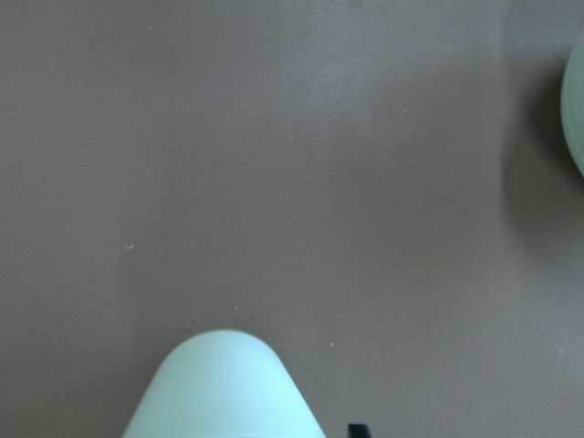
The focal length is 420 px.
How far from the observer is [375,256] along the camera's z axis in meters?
0.207

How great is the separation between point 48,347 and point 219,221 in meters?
0.097

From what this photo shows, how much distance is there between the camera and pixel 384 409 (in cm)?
20.0

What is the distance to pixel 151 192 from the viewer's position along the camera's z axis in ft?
0.667

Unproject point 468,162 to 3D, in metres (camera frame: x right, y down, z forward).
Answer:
(0.089, -0.028, 0.214)

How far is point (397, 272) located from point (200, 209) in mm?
101

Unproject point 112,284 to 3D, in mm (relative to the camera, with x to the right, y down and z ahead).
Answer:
(-85, 31, 198)

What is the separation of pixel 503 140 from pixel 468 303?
0.085 meters

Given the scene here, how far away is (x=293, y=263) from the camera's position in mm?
204

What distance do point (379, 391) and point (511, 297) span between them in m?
0.080

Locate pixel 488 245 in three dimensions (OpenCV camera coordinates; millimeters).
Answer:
(98, 14, 211)

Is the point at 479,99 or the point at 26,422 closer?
the point at 26,422

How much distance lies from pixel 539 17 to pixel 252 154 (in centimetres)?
17.0

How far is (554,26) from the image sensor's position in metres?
0.224

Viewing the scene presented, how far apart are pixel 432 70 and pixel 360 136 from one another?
5.2cm

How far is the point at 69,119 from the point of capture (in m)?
0.204

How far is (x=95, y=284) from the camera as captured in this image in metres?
0.198

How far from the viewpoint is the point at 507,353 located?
8.11 inches

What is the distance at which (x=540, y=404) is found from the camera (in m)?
0.204
